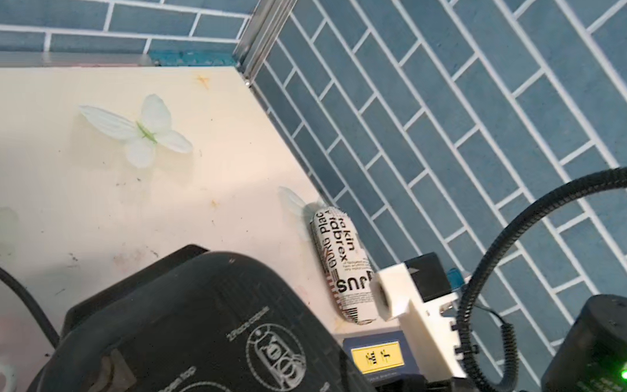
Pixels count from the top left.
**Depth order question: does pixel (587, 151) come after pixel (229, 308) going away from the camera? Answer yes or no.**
yes

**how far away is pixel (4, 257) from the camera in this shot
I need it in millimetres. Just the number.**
304

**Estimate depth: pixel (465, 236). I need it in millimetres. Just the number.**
542

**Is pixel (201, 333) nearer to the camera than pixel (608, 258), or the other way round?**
pixel (201, 333)

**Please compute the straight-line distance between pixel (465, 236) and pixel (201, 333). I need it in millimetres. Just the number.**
494

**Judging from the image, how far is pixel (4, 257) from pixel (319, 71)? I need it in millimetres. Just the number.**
459

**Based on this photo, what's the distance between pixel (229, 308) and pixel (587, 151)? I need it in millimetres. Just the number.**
468

